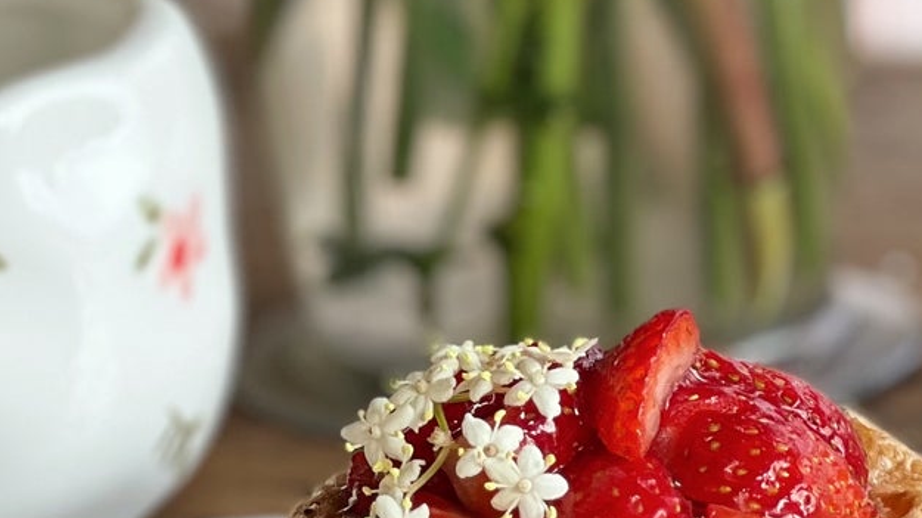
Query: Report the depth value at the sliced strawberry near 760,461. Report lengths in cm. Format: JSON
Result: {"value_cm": 55.4}
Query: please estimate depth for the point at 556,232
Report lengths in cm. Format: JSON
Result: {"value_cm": 70.8}
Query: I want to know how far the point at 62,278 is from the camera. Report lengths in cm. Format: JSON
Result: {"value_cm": 62.6}
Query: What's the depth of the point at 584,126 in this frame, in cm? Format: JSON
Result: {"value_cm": 70.6}
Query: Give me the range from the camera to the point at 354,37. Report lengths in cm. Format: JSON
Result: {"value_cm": 72.1}
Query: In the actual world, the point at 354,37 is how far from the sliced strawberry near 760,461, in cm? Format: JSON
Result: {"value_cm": 17.7}
